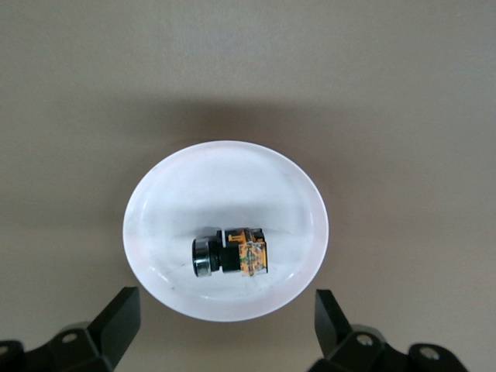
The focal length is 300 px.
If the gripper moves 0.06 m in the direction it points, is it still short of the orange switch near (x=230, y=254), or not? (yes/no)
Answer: yes
